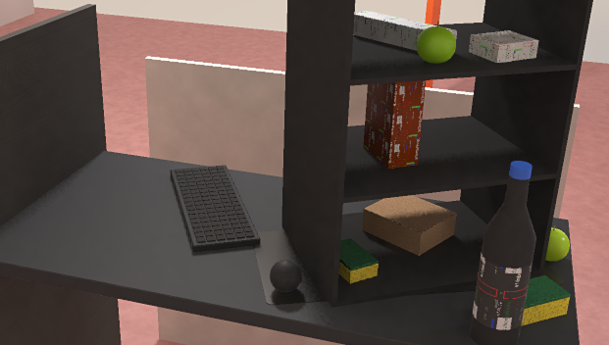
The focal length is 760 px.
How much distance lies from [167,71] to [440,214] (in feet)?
3.011

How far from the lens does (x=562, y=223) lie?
5.227 ft

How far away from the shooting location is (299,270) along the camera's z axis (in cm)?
130.6

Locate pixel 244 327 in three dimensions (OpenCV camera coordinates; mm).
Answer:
(-182, 472, 2316)

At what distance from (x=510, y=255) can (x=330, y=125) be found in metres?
0.333

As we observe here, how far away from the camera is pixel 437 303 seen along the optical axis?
1310mm

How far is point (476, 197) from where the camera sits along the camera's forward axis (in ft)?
5.211

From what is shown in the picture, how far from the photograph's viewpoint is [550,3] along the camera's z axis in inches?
50.63

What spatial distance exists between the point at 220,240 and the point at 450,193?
0.747m

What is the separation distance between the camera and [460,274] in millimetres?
1377

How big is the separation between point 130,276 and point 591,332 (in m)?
1.772

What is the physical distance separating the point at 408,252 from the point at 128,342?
128.1 centimetres

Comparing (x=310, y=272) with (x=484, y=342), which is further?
(x=310, y=272)

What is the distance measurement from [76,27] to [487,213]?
96.8 centimetres

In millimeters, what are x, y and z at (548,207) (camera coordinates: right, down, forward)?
(431, 61, 1352)

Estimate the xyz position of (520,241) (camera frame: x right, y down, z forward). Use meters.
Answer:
(0.315, 0.101, 1.120)

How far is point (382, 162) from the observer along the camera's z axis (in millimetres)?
1327

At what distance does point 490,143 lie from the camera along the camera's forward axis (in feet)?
4.713

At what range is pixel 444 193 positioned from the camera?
1.967m
